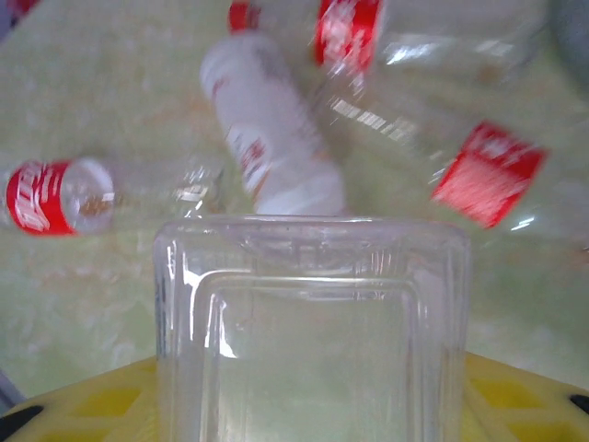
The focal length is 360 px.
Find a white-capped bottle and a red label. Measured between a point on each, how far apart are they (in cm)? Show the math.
White-capped bottle: at (274, 140), depth ≈ 24.3 cm
Red label: at (493, 169), depth ≈ 22.2 cm
Offset in the image plane ≈ 13.9 cm
Depth offset = 24.3 − 22.2 = 2.1 cm
Distance = √(offset in the image plane² + depth offset²) = √(13.9² + 2.1²) = 14.1 cm
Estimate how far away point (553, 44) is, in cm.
29.7
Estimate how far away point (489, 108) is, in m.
0.30
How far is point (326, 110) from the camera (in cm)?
31.6
